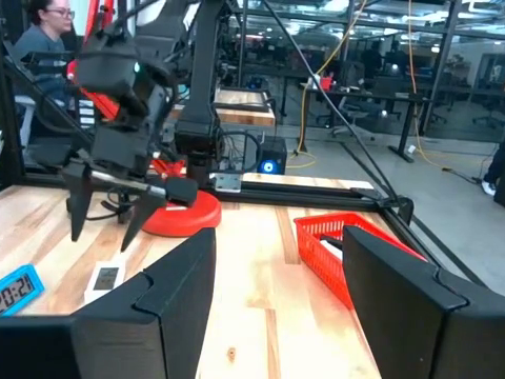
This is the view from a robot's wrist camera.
gripper pushed 10 centimetres where it points... still short of the teal digital clock block? Return a boolean. Answer: True
Relative to the claw's center line in the wrist camera, how far up or down is the teal digital clock block? Round it. Answer in a sentence. Answer: For the arm to point straight at the teal digital clock block, its up/down shift in the gripper's own frame is 17 centimetres down.
From fingertips to the red tray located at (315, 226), what's the distance? Round it. Answer in a sentence. Answer: Right now, the red tray is 41 centimetres from the gripper tips.
How far do I shift left or right to line up with the teal digital clock block? Round it. Answer in a sentence. Answer: The arm's lateral step to align the jaws with the teal digital clock block is 26 centimetres left.
